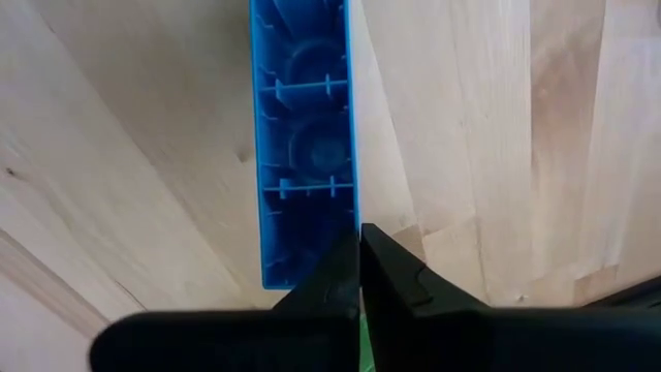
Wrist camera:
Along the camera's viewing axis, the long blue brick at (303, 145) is 0.127 meters out.
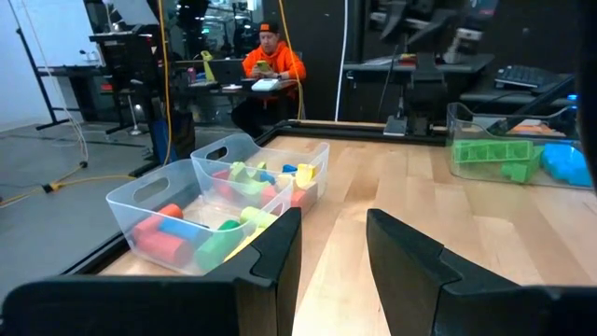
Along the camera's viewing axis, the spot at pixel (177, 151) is 2.826 meters out.
